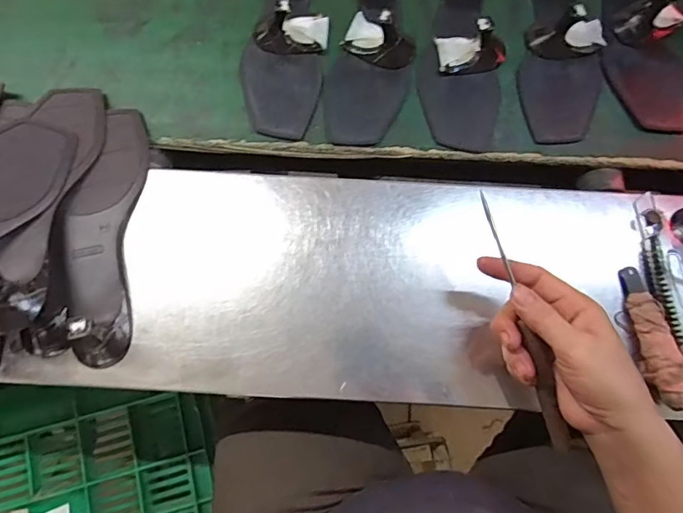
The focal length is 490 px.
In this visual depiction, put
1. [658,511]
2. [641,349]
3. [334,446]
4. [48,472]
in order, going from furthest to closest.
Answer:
1. [48,472]
2. [334,446]
3. [641,349]
4. [658,511]

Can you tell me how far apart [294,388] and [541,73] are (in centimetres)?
39.9

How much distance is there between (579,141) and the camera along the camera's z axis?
19.49 inches

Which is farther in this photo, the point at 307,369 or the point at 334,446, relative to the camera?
the point at 334,446

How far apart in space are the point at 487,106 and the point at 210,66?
0.965 feet

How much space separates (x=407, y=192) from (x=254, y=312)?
17.7cm

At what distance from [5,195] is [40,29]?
0.761ft

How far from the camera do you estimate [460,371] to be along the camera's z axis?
0.44 m

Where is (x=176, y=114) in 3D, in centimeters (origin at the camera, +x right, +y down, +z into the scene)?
(-16.9, -14.6, 49.5)

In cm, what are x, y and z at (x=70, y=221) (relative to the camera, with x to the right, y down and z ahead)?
(-24.0, -3.2, 43.5)

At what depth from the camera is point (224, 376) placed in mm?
428

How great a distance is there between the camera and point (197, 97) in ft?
1.64

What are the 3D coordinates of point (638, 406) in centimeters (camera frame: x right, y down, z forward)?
(19.1, 9.6, 32.8)

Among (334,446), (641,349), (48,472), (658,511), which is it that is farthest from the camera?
(48,472)

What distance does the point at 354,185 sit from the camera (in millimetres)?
463

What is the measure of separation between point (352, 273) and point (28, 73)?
40.3 centimetres

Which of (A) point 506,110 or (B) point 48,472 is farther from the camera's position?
(B) point 48,472

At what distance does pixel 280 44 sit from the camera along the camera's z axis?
50.3 centimetres

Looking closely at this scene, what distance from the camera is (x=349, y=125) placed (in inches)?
19.60

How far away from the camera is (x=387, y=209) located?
1.495 ft

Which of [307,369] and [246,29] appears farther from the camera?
[246,29]

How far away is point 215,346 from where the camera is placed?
1.410 feet

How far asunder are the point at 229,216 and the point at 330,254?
10.3 cm
